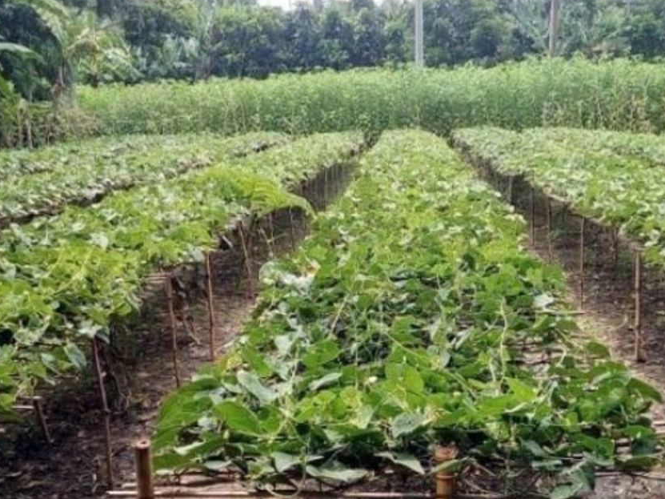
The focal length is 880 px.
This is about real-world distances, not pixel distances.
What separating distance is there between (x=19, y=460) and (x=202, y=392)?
255cm

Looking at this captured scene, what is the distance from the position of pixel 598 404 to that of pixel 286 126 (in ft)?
63.9

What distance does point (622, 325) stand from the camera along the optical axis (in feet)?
21.7

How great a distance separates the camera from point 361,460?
6.74 ft

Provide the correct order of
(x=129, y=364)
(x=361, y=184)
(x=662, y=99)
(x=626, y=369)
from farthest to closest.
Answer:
(x=662, y=99) > (x=361, y=184) > (x=129, y=364) > (x=626, y=369)

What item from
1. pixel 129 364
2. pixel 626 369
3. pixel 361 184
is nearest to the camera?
pixel 626 369

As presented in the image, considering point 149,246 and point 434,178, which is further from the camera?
point 434,178

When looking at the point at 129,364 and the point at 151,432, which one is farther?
the point at 129,364

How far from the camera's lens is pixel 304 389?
239 centimetres

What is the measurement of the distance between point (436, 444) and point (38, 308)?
6.21ft

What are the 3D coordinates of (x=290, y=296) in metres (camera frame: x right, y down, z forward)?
(-0.16, 0.18, 3.42)

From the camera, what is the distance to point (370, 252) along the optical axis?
13.2 feet

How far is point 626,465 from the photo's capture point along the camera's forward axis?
1961mm

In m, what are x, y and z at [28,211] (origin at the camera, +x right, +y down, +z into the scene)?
(-2.52, -0.32, 7.50)

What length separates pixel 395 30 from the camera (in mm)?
32261

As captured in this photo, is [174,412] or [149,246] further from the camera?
[149,246]

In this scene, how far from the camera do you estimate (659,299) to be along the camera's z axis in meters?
7.16

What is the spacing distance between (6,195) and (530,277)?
5.72 m

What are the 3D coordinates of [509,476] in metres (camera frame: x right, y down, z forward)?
(0.40, 0.51, 1.97)

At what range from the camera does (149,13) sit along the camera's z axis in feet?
84.6

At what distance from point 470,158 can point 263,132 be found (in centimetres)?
604

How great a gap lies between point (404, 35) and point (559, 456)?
3133 centimetres

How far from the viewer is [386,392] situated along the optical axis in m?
2.19
